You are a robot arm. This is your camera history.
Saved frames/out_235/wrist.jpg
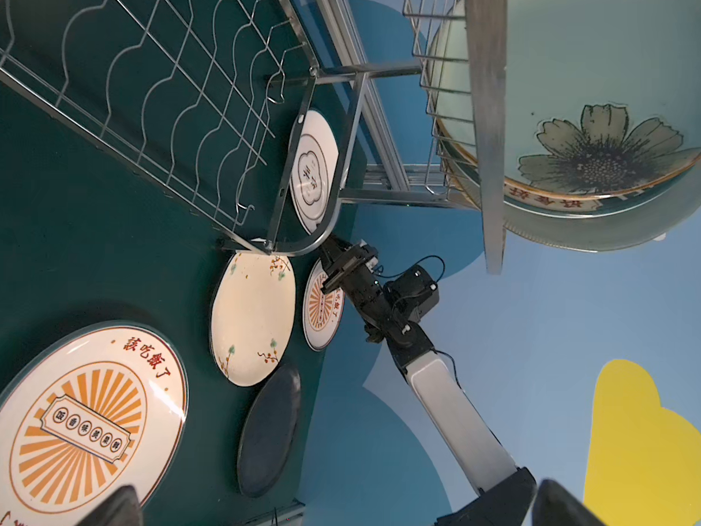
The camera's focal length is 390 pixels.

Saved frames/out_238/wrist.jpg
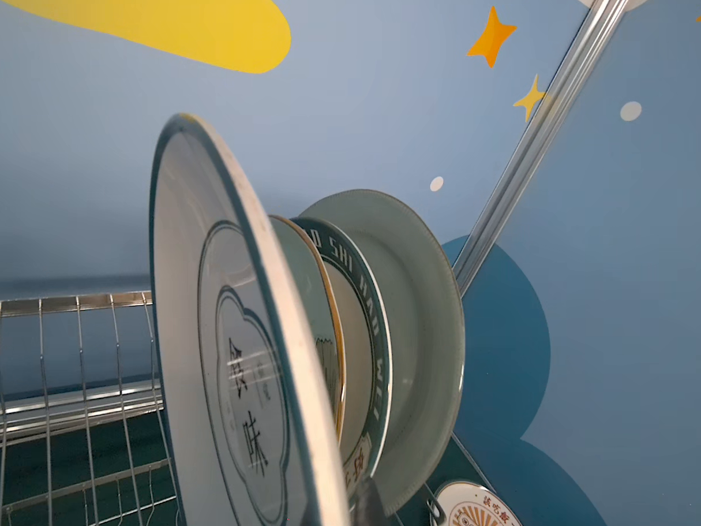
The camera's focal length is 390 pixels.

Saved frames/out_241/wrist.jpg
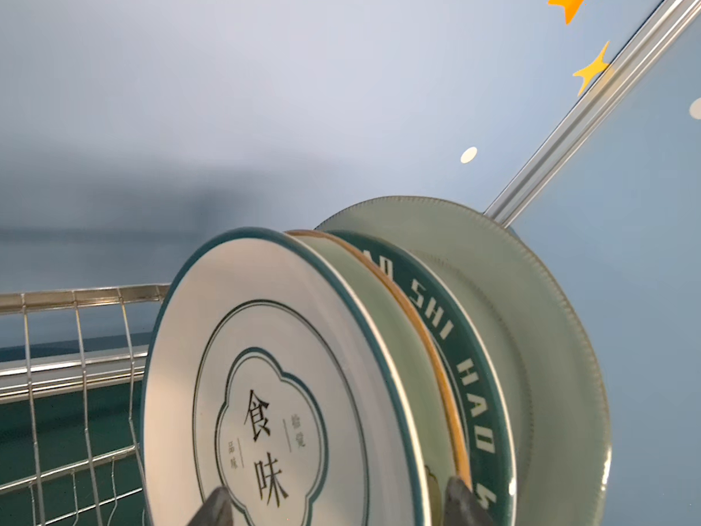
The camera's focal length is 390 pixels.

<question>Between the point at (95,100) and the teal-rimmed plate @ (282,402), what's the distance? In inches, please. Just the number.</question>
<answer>10.0</answer>
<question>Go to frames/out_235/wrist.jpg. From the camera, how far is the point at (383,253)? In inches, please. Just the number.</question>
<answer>33.9</answer>
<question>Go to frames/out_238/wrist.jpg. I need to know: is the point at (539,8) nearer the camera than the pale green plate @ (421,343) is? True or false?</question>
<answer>False.</answer>
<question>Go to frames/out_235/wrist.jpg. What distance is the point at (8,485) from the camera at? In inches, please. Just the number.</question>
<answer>11.2</answer>
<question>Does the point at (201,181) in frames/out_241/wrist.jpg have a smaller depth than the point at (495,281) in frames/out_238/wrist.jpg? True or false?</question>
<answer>True.</answer>
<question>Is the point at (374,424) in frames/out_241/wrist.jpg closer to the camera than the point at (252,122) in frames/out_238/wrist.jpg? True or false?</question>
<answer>True.</answer>
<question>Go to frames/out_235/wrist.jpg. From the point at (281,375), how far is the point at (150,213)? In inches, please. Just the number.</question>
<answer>13.5</answer>
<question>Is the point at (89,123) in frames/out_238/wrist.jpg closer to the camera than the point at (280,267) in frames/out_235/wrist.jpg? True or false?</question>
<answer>True.</answer>
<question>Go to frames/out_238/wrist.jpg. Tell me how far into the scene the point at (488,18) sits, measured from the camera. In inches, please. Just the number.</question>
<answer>19.0</answer>
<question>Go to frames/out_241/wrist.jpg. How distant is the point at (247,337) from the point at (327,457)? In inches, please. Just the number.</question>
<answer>2.4</answer>
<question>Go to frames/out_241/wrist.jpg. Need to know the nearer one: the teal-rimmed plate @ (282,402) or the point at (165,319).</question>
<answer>teal-rimmed plate @ (282,402)</answer>
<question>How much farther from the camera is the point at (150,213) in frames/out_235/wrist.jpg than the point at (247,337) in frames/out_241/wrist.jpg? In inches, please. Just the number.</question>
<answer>8.1</answer>
